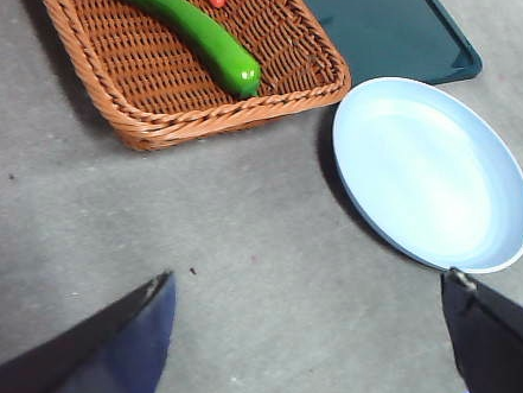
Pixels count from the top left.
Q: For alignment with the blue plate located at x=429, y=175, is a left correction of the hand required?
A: No.
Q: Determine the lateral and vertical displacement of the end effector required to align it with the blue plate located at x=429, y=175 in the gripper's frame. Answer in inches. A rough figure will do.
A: Right: 4 in and down: 4 in.
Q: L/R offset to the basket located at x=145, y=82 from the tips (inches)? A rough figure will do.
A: Left: 5 in.
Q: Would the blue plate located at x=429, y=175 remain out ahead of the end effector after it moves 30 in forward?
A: No.
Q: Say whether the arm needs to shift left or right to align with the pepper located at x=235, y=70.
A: Left.
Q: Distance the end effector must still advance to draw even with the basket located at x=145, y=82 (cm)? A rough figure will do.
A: 28 cm.
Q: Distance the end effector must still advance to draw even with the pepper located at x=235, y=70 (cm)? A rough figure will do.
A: 29 cm.
